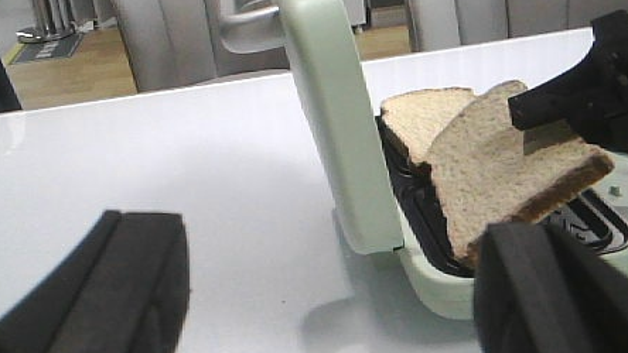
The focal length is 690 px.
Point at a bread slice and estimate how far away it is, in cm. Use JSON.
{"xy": [497, 172], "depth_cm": 44.4}
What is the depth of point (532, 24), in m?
1.468
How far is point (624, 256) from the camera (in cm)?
43.0
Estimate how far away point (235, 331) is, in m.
0.484
